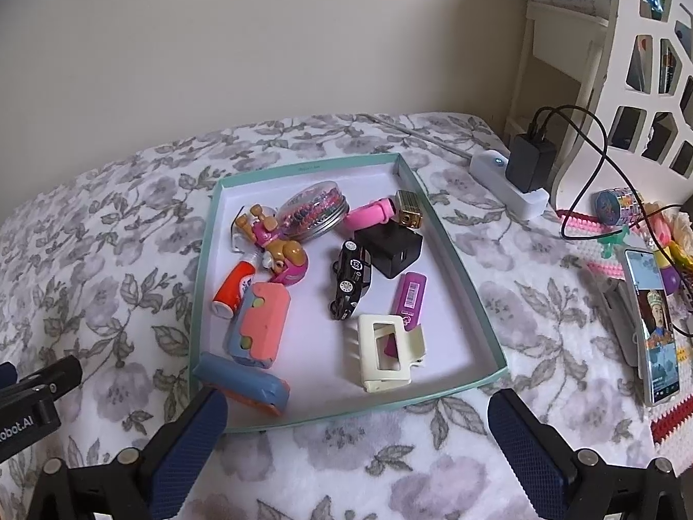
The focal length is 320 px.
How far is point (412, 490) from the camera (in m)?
0.19
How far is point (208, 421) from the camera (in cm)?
8.8
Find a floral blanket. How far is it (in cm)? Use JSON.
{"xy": [399, 505], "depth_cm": 18.1}
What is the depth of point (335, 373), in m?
0.24
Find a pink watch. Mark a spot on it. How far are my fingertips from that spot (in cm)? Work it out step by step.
Where the fingertips would meet: pixel (357, 383), depth ≈ 12.9 cm
Pink watch: pixel (379, 212), depth ≈ 27.1 cm
Forward = object depth − fingertip depth = 27.1 − 12.9 = 14.2 cm
Right of the fingertips ≈ 2.0 cm
Down from the fingertips ≈ -11.1 cm
Straight-line distance = √(forward² + right² + down²) = √(14.2² + 2.0² + (-11.1)²) = 18.1 cm
